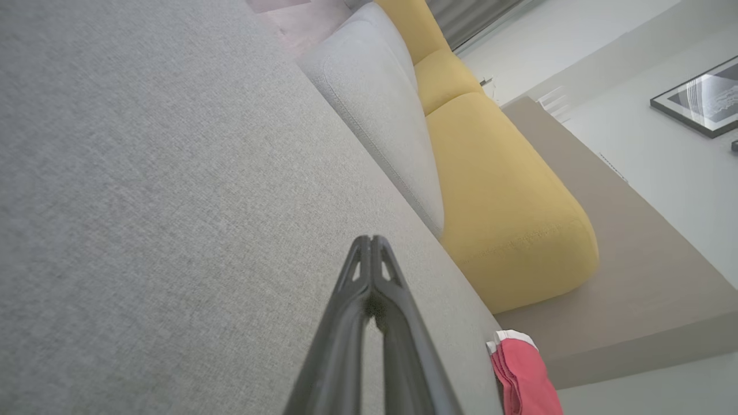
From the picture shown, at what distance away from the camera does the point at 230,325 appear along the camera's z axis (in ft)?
0.499

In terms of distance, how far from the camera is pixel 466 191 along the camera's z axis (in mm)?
941

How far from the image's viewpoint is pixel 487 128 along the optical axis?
3.721ft

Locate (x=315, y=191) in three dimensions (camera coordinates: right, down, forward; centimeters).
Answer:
(-4.9, -2.7, 25.9)

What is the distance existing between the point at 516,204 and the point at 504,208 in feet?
0.106

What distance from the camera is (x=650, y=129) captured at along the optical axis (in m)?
1.335

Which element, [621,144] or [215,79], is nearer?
[215,79]

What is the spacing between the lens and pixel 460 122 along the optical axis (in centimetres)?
129.6

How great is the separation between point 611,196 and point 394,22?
2296 mm

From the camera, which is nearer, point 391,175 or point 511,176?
point 391,175

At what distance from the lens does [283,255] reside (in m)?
0.198

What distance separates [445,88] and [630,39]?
41.81 inches

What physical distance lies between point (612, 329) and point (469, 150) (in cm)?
72.7

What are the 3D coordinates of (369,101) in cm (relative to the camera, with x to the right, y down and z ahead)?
(0.2, -27.1, 63.8)

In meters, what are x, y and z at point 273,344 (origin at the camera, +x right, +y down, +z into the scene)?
(-0.057, 0.074, 0.167)

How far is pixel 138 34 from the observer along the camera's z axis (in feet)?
0.587

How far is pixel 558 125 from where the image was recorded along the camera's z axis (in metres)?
1.361

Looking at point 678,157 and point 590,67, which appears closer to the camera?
point 678,157

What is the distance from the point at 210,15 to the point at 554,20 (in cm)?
282.2

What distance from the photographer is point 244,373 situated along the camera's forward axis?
0.149m

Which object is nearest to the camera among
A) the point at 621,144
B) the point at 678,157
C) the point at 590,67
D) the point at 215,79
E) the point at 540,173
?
the point at 215,79

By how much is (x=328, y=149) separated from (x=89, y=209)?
0.225 meters

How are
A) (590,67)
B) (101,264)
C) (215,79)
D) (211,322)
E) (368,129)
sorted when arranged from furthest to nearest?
1. (590,67)
2. (368,129)
3. (215,79)
4. (211,322)
5. (101,264)
